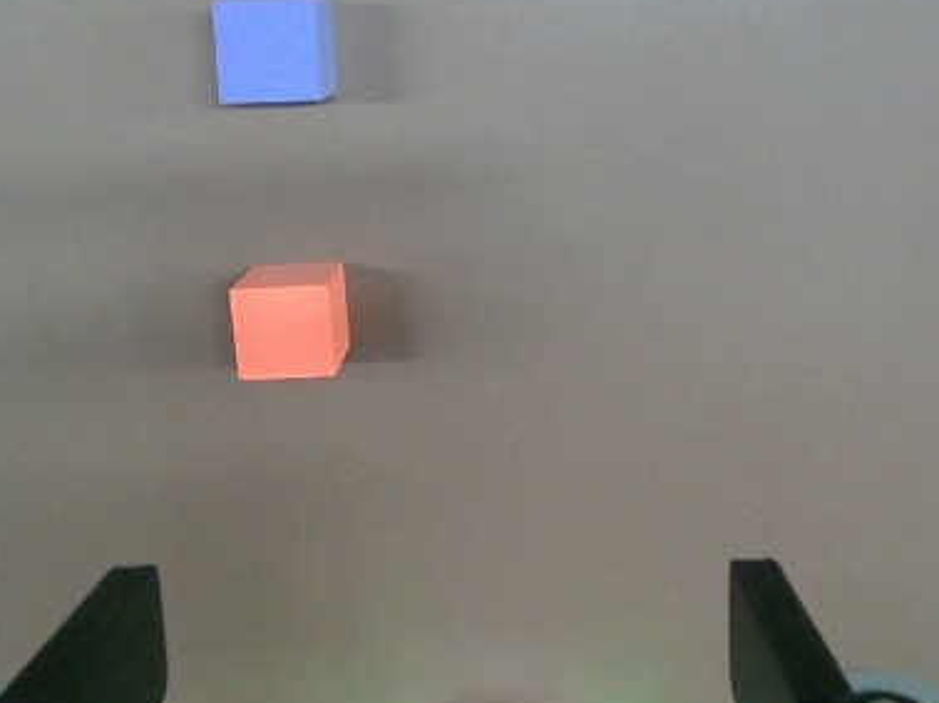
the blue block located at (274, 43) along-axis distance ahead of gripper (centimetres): 41.2
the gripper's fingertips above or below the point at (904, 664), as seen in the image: above
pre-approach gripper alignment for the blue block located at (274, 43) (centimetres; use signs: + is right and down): -12.2, -12.0
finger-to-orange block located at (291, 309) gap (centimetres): 44.9
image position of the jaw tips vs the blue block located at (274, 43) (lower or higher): lower
